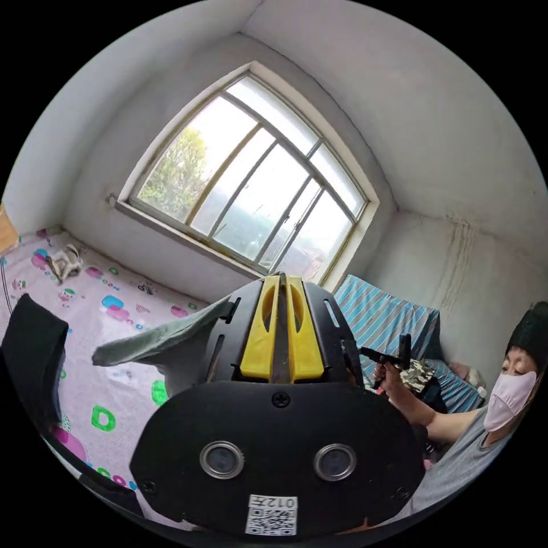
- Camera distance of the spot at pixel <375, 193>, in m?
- about 2.019 meters
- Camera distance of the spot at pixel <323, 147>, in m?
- about 1.613 meters
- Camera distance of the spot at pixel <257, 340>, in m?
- about 0.074 meters
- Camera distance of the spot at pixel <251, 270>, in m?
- about 1.618 meters
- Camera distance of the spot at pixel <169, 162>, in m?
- about 1.043 meters
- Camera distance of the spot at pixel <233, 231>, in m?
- about 1.594 meters
